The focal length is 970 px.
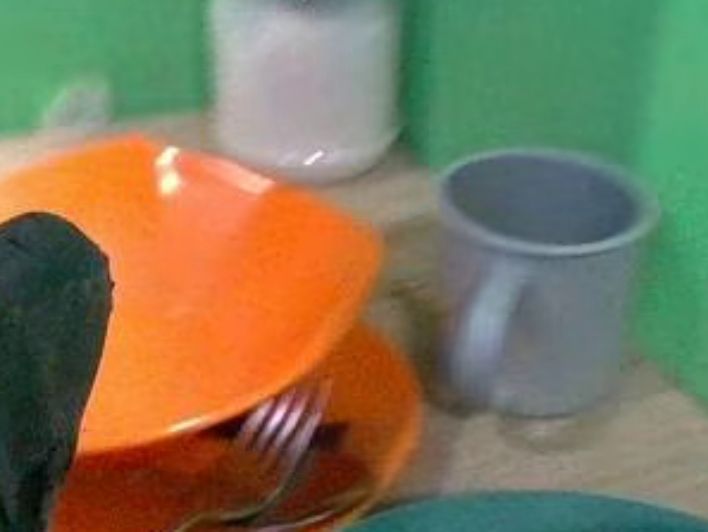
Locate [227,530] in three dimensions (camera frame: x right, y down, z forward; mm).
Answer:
(-37, 78, 292)

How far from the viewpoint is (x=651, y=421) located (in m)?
0.350

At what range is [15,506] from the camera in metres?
0.075

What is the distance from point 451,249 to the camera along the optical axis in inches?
12.79

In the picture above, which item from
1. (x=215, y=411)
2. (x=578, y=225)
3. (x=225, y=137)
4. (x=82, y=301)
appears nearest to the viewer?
(x=82, y=301)

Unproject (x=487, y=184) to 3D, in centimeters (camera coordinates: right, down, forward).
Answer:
(5.1, -3.1, 36.6)

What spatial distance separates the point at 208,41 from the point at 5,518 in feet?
1.644

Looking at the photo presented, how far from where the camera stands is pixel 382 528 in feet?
0.886

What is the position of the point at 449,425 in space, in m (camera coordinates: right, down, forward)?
(0.033, 0.055, 0.342)

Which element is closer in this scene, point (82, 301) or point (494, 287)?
point (82, 301)

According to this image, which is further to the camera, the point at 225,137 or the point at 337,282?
the point at 225,137

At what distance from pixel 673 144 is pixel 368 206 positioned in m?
0.175

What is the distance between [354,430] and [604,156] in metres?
0.148

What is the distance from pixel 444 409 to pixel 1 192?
0.194 metres

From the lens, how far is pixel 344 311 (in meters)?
0.306

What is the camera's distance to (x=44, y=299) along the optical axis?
0.273ft

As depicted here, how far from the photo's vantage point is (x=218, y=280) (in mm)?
367

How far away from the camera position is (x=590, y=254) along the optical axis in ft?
1.023

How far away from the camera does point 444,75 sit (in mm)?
481

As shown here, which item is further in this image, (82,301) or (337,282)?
(337,282)

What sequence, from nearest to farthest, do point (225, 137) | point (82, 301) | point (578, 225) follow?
point (82, 301)
point (578, 225)
point (225, 137)

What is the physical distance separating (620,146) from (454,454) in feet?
0.436

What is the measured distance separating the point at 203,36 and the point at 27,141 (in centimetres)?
11.6
